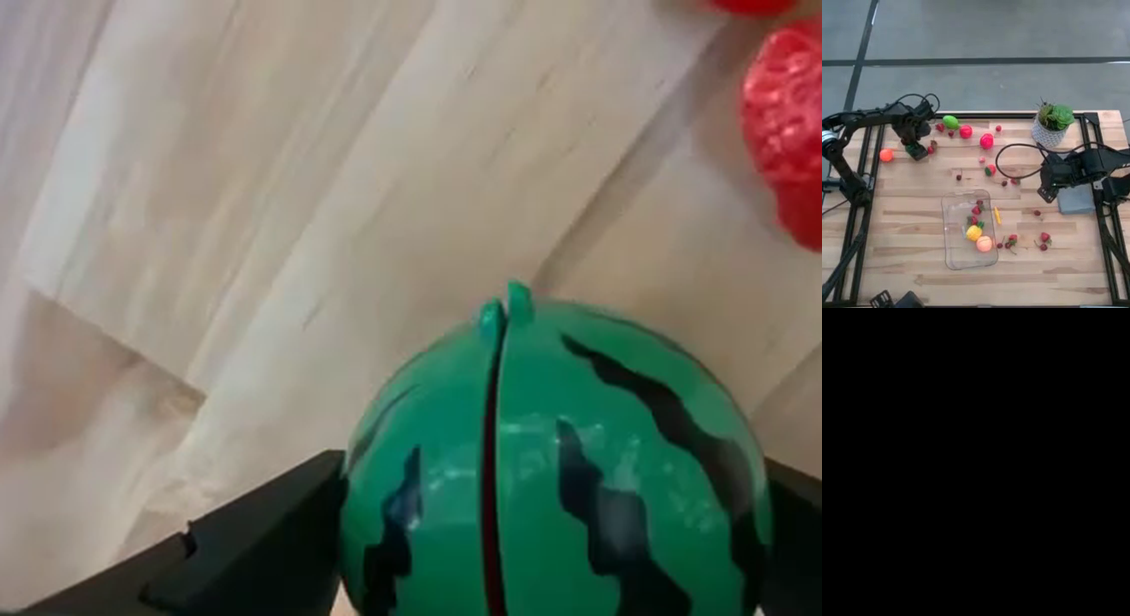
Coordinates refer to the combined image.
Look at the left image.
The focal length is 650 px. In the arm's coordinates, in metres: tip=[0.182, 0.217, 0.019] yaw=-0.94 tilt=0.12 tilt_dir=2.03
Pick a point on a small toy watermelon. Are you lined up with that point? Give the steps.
Small toy watermelon: pixel (554, 506)
Going straight down, the gripper lands at: (541, 479)
Error right in the picture ≈ 0.003 m
Error up in the picture ≈ 0.014 m (as if seen from straight overhead; perspective puts the point's pixel below the landing spot)
Picture right, in the arm's axes = (cos(yaw), sin(yaw)) = (cos(-0.94), sin(-0.94)) = (0.590, -0.808)
Picture up, in the arm's axes = (-sin(yaw), cos(yaw)) = (0.808, 0.590)
Move = error right * picture right + error up * picture up = 0.003 * (0.590, -0.808) + 0.014 * (0.808, 0.590) = (0.013, 0.006) m
Goal = tip + move = (0.182, 0.217) + (0.013, 0.006) = (0.195, 0.223) m
Length of the move = sqrt(0.013^2 + 0.006^2) = 0.014 m
Lined up (within 0.02 m)? 0.014 < 0.02, so yes
